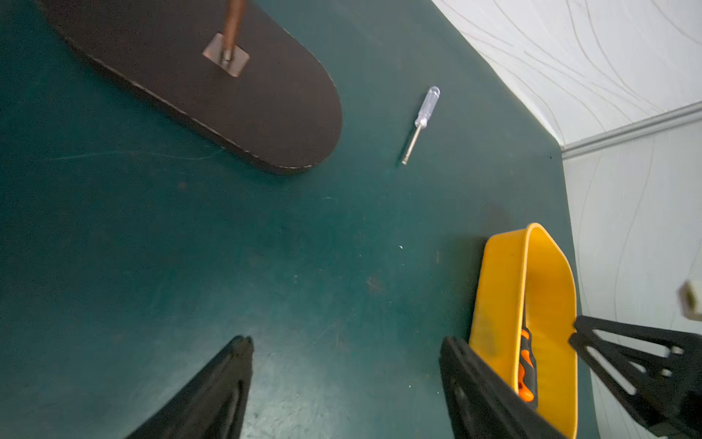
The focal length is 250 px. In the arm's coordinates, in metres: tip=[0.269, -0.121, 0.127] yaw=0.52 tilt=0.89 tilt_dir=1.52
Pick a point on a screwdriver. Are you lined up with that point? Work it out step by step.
Screwdriver: pixel (432, 95)
Going straight down, the gripper lands at: (263, 315)
Offset right in the picture ≈ 0.209 m
Offset up in the picture ≈ 0.262 m
Picture right, in the arm's axes = (cos(yaw), sin(yaw)) = (cos(0.52), sin(0.52)) = (0.868, 0.497)
Picture up, in the arm's axes = (-sin(yaw), cos(yaw)) = (-0.497, 0.868)
Move = offset right × picture right + offset up × picture up = 0.209 × (0.868, 0.497) + 0.262 × (-0.497, 0.868) = (0.051, 0.331) m
New position = tip + move = (0.269, -0.121) + (0.051, 0.331) = (0.320, 0.210) m
Distance to move = √(0.051² + 0.331²) = 0.335 m
Lined up (within 0.02 m)? 0.335 ≥ 0.02, so no
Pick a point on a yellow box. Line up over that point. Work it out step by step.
Yellow box: pixel (515, 262)
Going straight down, the gripper lands at: (263, 315)
Offset right in the picture ≈ 0.299 m
Offset up in the picture ≈ 0.045 m
Picture right, in the arm's axes = (cos(yaw), sin(yaw)) = (cos(0.52), sin(0.52)) = (0.868, 0.497)
Picture up, in the arm's axes = (-sin(yaw), cos(yaw)) = (-0.497, 0.868)
Move = offset right × picture right + offset up × picture up = 0.299 × (0.868, 0.497) + 0.045 × (-0.497, 0.868) = (0.237, 0.188) m
New position = tip + move = (0.269, -0.121) + (0.237, 0.188) = (0.506, 0.067) m
Distance to move = √(0.237² + 0.188²) = 0.303 m
Lined up before the move (within 0.02 m)? 0.303 ≥ 0.02, so no
